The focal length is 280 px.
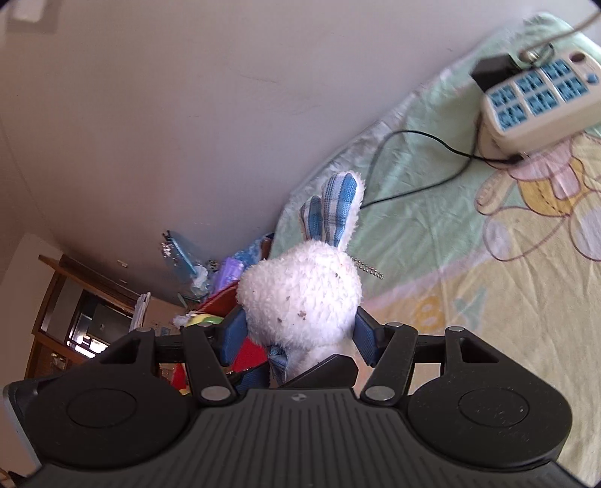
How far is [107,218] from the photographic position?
1147 millimetres

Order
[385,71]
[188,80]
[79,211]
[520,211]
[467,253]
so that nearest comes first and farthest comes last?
[520,211]
[467,253]
[385,71]
[188,80]
[79,211]

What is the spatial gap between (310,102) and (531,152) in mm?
424

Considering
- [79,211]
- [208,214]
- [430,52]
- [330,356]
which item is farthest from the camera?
[79,211]

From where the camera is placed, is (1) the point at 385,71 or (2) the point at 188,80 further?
(2) the point at 188,80

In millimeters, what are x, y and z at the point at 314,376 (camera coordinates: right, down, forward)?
(6, 58, 113)

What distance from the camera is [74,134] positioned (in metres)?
0.681

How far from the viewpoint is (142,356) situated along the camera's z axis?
0.223ft

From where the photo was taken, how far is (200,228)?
1028 mm

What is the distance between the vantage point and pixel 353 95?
1.570ft

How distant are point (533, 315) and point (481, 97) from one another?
296 millimetres

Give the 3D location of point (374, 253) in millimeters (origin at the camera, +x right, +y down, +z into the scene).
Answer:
(99, 12, 364)

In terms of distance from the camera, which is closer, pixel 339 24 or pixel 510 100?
pixel 510 100

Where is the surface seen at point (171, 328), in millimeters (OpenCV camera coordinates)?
(-674, 440, 1316)

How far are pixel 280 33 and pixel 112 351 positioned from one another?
1.713 feet

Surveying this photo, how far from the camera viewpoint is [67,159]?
2.637ft

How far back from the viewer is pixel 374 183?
17.13 inches

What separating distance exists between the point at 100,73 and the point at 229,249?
2.667 ft

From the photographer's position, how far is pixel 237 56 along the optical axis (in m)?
0.444

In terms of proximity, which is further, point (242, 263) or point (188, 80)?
point (242, 263)

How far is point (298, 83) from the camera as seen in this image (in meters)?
0.480

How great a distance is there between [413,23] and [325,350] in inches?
19.25

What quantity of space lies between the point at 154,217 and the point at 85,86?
625mm
